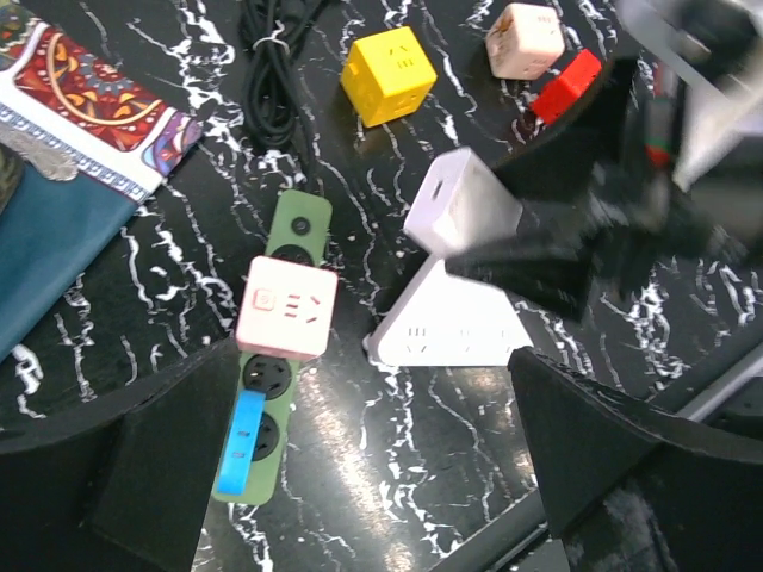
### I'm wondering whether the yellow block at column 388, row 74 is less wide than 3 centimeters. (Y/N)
N

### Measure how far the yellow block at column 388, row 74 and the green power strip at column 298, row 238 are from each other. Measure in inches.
around 6.6 inches

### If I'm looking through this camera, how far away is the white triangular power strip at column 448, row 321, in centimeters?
around 40.5 centimeters

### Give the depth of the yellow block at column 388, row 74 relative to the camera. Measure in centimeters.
around 41.1 centimeters

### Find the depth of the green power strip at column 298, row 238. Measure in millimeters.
around 386 millimeters

